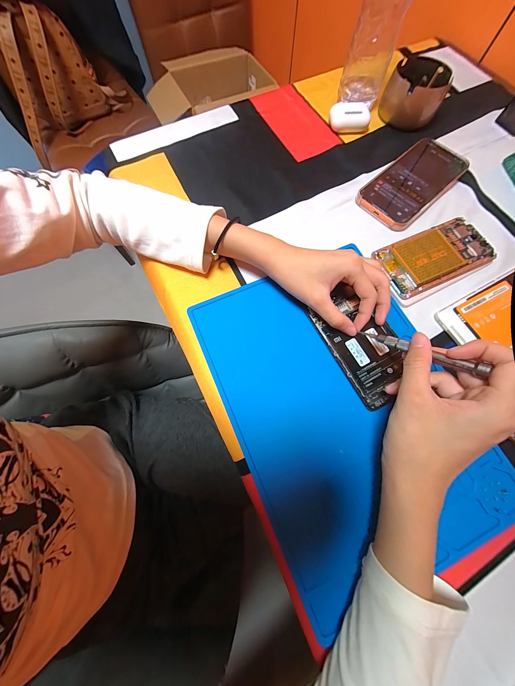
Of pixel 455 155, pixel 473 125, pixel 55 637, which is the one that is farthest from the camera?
pixel 473 125

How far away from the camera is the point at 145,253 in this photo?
0.272m

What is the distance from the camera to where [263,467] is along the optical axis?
215 millimetres

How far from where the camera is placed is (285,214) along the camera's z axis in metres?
0.309

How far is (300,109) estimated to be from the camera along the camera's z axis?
1.245 ft

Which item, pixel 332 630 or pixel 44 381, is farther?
pixel 44 381

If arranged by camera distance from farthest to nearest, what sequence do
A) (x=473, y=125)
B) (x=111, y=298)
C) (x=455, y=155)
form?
(x=111, y=298)
(x=473, y=125)
(x=455, y=155)

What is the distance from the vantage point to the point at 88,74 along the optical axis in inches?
28.80

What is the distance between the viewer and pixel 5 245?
0.668ft

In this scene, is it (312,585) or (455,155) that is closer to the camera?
(312,585)

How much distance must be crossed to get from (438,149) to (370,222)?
6.54 inches

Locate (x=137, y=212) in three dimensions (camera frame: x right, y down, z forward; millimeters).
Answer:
(-133, -145, 251)

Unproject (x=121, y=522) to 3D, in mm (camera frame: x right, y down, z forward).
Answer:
(-196, 259, 324)

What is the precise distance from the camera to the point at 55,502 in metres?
0.274

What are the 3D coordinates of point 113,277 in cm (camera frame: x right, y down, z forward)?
(-76.4, -35.0, 119.8)

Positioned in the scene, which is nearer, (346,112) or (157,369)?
(346,112)

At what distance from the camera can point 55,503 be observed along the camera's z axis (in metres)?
0.274

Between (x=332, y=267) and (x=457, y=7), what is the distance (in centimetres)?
61.4

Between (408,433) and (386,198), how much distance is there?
30.6 cm

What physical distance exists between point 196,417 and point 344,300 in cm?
28.4

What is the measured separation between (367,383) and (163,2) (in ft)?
4.214

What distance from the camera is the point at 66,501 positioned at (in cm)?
27.9

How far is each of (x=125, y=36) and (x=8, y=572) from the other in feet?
4.790
